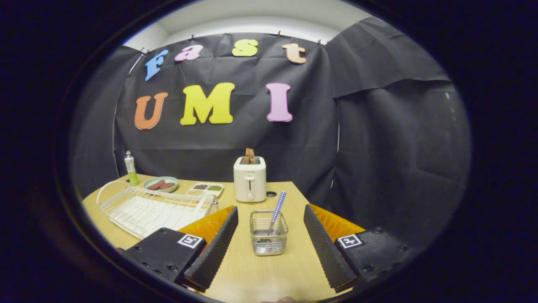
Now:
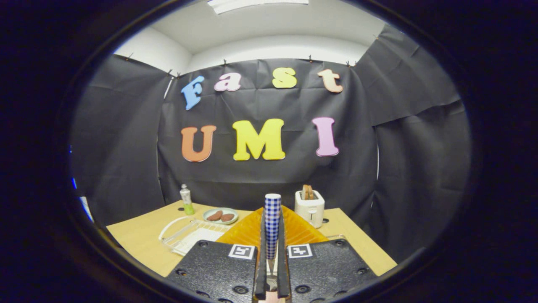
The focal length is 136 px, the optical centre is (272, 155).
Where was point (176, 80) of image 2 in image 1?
[145, 56]
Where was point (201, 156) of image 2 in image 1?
[150, 123]
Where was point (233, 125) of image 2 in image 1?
[184, 90]
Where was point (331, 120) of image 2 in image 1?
[287, 87]
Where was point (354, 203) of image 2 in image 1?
[311, 179]
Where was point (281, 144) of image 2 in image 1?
[229, 107]
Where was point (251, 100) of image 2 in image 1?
[206, 66]
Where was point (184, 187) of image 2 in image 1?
[128, 153]
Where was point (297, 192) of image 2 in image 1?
[240, 158]
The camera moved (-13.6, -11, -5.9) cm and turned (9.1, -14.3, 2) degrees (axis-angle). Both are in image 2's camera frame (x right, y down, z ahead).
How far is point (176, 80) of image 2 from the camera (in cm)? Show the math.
Same point in image 1: (145, 56)
Lens distortion: too large to triangulate
Depth by eye ≈ 90.3 cm
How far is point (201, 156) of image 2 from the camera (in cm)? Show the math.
Same point in image 1: (150, 123)
Lens distortion: too large to triangulate
Depth by eye ≈ 88.7 cm
